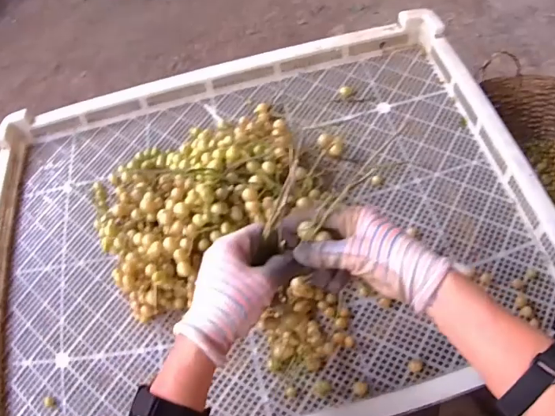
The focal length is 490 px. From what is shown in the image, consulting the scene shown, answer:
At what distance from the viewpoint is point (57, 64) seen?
1428 mm

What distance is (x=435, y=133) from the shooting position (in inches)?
26.65

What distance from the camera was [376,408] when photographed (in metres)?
0.467

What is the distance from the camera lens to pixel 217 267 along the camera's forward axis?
1.313 feet

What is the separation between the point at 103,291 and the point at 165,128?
0.282 meters

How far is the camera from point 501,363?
13.43 inches

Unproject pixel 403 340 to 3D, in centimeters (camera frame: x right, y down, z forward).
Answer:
(13.6, 15.4, 52.4)

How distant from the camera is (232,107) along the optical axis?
755 millimetres

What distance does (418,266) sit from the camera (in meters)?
0.390

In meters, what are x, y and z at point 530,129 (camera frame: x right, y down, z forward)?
(0.550, -0.160, 0.949)

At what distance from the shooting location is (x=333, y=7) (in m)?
1.384

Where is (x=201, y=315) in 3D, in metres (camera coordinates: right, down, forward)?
(-0.061, 0.086, 0.376)

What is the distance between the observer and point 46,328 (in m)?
0.599
